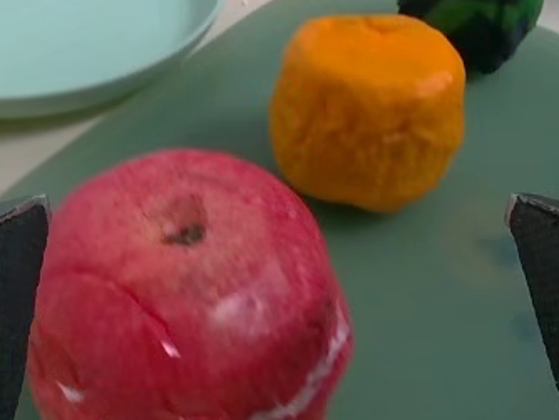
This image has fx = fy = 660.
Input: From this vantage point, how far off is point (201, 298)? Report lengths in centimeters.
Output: about 12.5 centimeters
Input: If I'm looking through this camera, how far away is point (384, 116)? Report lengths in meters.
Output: about 0.202 meters
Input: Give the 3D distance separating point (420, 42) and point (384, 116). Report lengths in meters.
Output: about 0.035 meters
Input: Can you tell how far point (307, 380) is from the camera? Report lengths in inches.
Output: about 5.3 inches
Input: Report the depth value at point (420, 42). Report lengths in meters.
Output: about 0.219 meters
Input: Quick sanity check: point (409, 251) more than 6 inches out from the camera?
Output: yes
